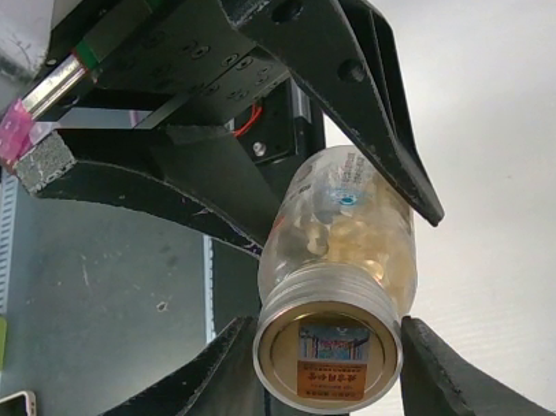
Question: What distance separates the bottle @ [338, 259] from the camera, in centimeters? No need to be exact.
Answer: ~15cm

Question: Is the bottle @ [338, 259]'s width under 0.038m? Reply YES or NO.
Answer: NO

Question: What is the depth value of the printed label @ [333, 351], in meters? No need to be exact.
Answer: ~0.14m

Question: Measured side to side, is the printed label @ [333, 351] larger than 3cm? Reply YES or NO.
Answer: NO

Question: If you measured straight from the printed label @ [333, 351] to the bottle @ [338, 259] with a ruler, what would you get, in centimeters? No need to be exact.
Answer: ~3cm

